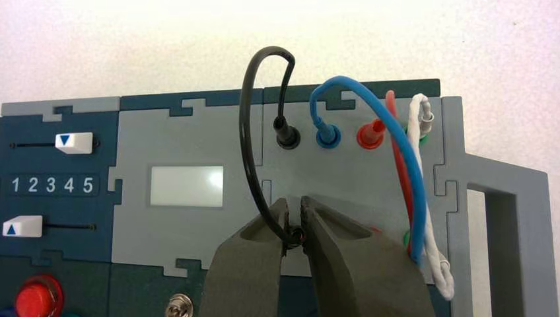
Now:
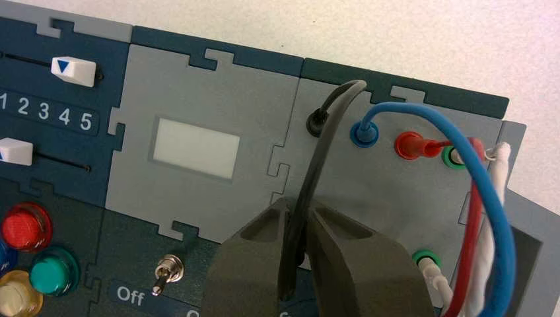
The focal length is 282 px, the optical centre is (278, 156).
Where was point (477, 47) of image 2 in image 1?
hidden
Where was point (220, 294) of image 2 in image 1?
on the gripper
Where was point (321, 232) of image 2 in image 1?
on the gripper
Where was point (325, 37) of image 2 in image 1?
hidden
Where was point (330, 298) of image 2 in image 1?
on the gripper
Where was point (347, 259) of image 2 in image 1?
on the gripper
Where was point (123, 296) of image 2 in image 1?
out of view
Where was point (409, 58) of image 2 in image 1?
hidden
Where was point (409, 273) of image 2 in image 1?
on the gripper
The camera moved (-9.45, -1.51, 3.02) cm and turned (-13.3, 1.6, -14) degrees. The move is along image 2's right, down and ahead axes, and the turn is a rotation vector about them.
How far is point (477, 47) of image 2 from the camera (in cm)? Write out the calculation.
Match in image 1: hidden, so can't triangulate
Depth by eye ≈ 21.0 cm
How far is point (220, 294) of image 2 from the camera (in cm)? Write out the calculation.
Match in image 1: it moves with the camera, so can't triangulate
Depth by eye ≈ 6.9 cm
